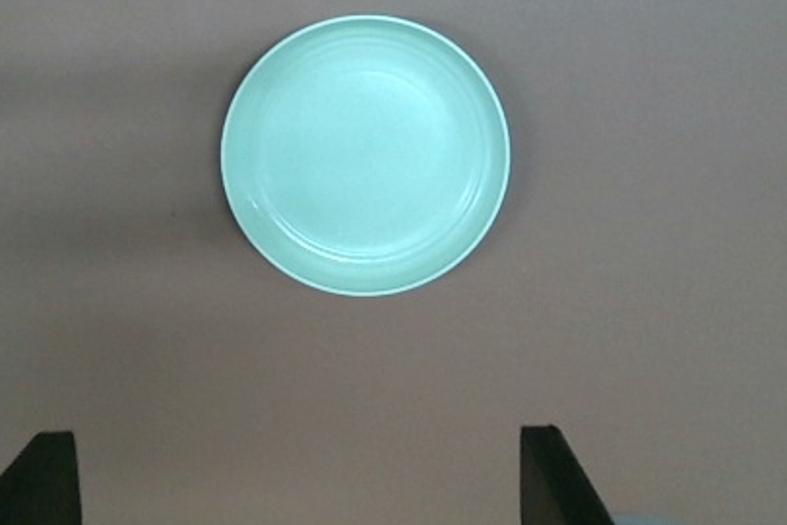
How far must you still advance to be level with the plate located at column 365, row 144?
0.374m.
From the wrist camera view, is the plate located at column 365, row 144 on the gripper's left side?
No.
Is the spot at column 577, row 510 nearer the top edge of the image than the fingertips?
No.
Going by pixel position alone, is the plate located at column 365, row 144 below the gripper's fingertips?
No.
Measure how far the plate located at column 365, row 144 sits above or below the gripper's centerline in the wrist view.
Up 0.019m.
